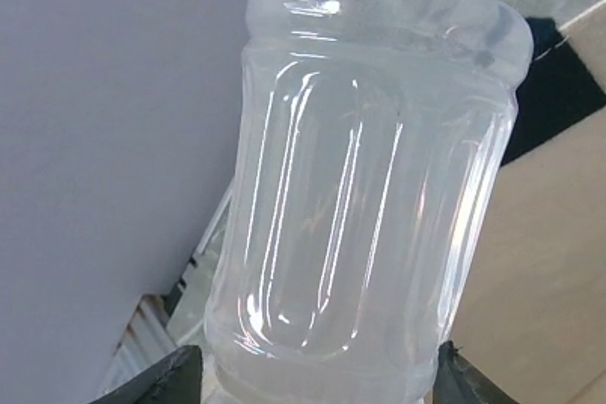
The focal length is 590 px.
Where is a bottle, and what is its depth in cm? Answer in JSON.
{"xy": [383, 73], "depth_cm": 11.1}
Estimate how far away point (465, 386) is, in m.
0.113
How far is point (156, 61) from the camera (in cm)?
53.0
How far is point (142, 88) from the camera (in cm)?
53.7
